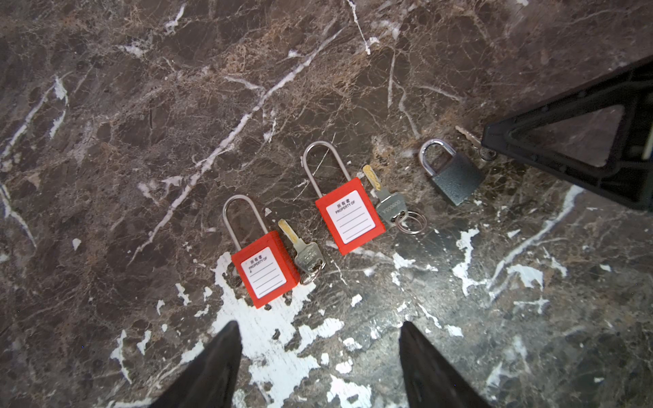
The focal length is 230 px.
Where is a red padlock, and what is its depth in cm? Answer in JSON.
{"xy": [350, 216], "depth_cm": 17.6}
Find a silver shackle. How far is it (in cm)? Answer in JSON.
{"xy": [239, 196], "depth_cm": 19.4}
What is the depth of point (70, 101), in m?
0.224
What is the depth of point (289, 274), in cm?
17.9
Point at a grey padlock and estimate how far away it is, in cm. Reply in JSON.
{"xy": [456, 179], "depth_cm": 17.7}
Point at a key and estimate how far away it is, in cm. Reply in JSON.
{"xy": [309, 259], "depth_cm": 19.5}
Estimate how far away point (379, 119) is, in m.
0.196
